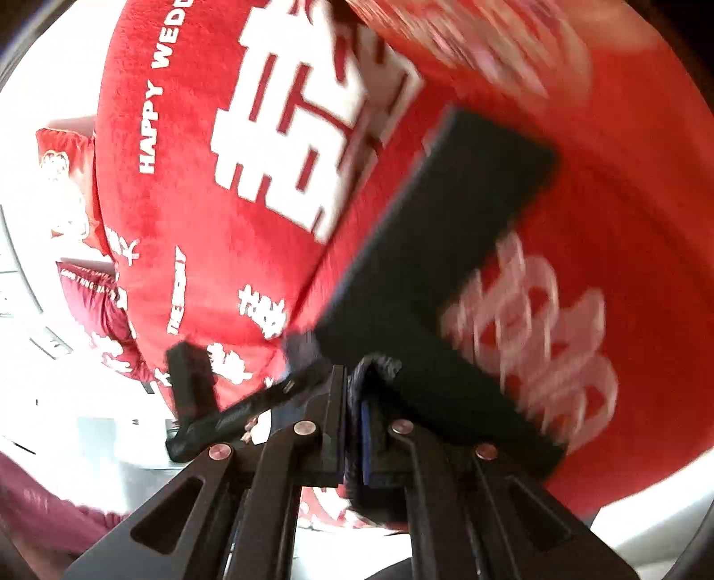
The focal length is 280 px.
Operator: How far does the camera sit from the spot at (223, 284)? No need to be exact.
Robot: Around 0.55 m
Operator: How much further from the camera does the spot at (306, 253) appear to be than the spot at (532, 267)? No need to be exact.
Robot: Around 0.30 m
Operator: Out of the spot at (239, 339) and the spot at (304, 258), which one is the farther away?
Robot: The spot at (239, 339)
Operator: The spot at (517, 217): less than 0.067 m from camera?
Robot: No
Operator: What's the range from the camera to the spot at (145, 159)? No need to be exact.
Robot: Around 0.35 m
